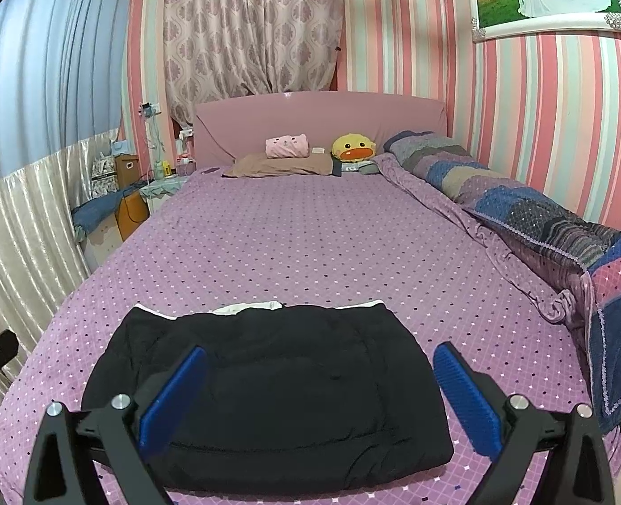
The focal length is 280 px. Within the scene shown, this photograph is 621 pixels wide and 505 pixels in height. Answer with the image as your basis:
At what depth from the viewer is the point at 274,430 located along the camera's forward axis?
0.834ft

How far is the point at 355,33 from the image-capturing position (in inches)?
62.37

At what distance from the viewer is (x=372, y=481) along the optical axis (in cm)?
22.4

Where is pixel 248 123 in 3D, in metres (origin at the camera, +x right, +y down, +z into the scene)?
(-0.454, -0.935, 1.814)

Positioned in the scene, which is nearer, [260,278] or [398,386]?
[398,386]

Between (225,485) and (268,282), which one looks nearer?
(225,485)

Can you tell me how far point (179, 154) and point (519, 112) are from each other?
7.899 ft

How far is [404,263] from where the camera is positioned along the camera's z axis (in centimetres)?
77.5

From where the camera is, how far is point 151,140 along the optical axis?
6.338ft

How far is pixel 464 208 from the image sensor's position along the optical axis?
990 millimetres

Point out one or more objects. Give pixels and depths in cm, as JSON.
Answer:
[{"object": "quilt", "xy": [541, 220], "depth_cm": 62.3}]

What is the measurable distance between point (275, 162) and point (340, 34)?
1111mm

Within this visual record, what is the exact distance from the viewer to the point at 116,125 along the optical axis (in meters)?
1.783

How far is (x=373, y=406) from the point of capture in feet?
0.903

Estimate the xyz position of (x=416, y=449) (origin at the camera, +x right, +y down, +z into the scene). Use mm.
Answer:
(116, 217, 230)

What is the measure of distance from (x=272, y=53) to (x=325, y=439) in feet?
7.171

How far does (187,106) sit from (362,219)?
1711mm
